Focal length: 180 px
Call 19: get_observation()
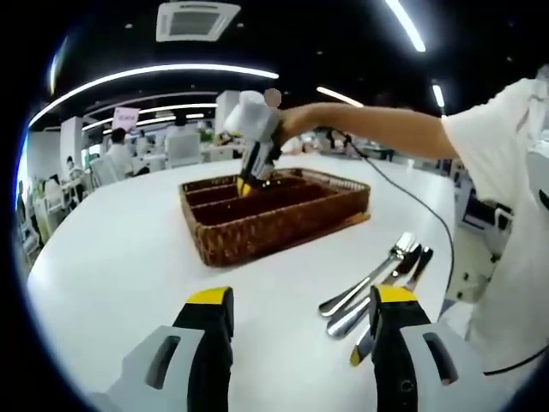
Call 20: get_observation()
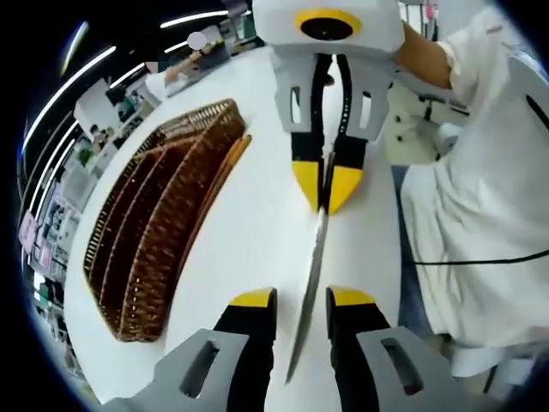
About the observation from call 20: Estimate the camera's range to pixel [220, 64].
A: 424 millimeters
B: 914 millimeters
B
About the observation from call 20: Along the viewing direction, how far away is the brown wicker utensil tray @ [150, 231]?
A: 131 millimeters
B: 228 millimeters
A
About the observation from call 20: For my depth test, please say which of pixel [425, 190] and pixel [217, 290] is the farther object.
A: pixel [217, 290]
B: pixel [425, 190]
B
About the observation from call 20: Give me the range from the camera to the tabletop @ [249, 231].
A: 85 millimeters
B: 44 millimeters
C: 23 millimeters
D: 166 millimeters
D
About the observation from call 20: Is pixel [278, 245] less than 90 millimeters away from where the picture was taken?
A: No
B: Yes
A
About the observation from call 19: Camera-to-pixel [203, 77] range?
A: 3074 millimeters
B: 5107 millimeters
A
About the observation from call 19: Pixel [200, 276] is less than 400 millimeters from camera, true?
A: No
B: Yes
B
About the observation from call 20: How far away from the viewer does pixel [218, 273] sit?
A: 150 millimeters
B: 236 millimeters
A
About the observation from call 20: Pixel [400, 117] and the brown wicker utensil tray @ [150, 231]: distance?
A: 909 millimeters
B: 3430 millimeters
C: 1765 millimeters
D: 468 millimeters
C
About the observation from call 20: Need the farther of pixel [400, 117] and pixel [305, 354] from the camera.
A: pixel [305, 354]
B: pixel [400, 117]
B
